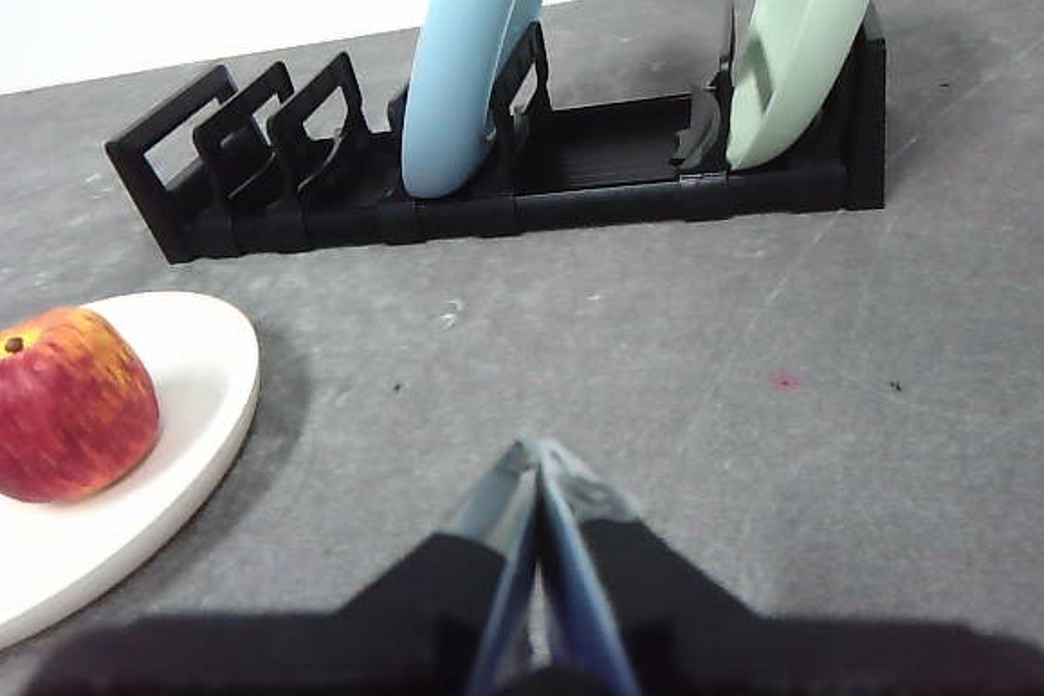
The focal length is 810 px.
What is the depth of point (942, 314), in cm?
31.0
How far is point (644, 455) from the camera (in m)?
0.286
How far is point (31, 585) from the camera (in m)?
0.294
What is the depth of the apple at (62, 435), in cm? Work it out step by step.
Actual size ≈ 7.2 cm
Endpoints: (9, 329), (91, 493)
Size in pixels = √((91 − 9)² + (493 − 329)²) = 183 px
Distance = focal length × actual size ÷ size in pixels = 810 × 7.2 ÷ 183 = 31.9 cm
